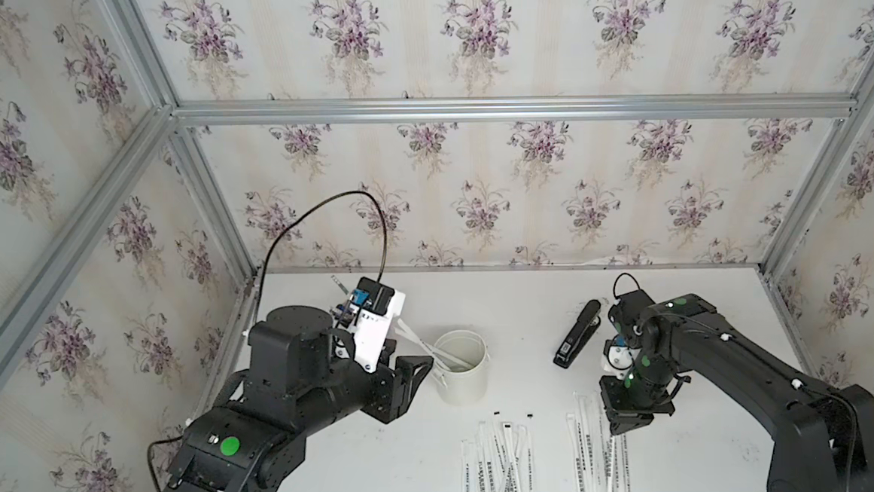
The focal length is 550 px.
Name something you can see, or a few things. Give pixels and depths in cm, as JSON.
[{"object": "eleventh wrapped straw", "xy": [530, 441], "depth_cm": 95.7}, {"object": "twelfth wrapped straw", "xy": [480, 424], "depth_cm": 98.6}, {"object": "black stapler", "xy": [583, 329], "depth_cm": 108.5}]
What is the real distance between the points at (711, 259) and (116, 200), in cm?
116.1
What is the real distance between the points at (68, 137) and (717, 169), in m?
1.090
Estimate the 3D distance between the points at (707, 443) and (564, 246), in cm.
51.9
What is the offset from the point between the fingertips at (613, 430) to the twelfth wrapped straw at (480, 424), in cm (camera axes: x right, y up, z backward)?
-21.5, -1.0, -10.4
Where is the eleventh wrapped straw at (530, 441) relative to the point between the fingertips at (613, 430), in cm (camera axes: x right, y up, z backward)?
-12.8, -3.5, -7.4
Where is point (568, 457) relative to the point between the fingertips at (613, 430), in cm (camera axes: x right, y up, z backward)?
-6.3, -5.8, -6.0
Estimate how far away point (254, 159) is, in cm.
105.5
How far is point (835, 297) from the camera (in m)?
1.070
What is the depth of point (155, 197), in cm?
90.6
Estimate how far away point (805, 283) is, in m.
1.184
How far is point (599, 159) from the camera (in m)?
1.084
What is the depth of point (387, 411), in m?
0.579
